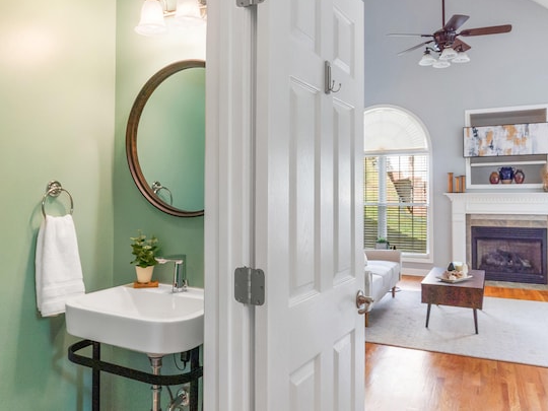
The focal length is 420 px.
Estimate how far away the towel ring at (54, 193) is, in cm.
177.0
